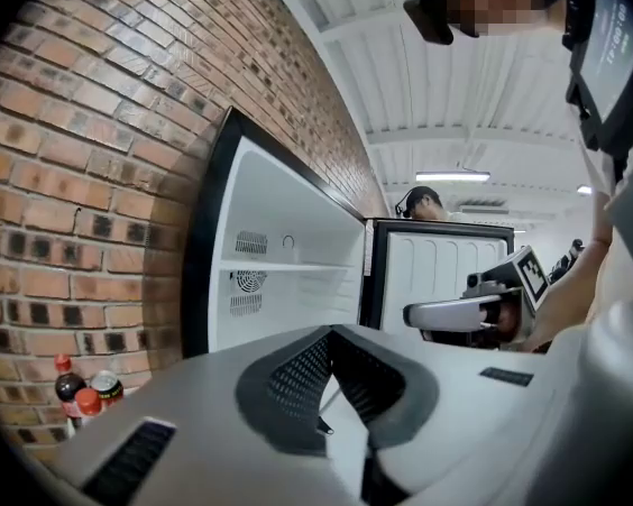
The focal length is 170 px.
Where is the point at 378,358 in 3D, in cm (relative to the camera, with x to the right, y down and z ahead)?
(2.6, 4.5, 6.4)

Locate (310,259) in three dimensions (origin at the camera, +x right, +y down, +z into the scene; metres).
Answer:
(-0.018, 0.020, 0.512)

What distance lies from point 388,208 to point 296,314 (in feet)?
12.634

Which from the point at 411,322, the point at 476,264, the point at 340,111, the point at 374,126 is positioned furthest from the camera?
the point at 374,126

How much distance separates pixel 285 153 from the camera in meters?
0.173

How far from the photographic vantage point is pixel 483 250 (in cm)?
33.0

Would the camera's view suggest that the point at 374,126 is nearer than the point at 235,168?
No

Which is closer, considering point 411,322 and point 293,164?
point 411,322

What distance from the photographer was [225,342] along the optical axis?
0.337m

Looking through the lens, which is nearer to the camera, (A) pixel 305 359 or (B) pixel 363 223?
(A) pixel 305 359

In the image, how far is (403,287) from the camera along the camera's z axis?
15.37 inches

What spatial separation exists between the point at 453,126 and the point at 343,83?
1550 mm

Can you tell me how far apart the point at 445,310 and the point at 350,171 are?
1475 mm

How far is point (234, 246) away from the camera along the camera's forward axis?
352mm

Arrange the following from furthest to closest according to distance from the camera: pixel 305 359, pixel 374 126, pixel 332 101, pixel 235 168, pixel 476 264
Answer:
pixel 374 126, pixel 332 101, pixel 476 264, pixel 235 168, pixel 305 359

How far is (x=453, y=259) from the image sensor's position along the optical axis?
35.6 centimetres

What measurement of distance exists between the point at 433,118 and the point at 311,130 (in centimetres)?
185.6

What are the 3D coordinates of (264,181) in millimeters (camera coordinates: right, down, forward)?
(-65, -88, 195)

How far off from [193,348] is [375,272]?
38.9 centimetres

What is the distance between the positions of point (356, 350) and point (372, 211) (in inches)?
96.10

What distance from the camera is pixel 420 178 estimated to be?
2.189 meters

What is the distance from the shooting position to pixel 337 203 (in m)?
0.290

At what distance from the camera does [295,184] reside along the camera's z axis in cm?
20.6
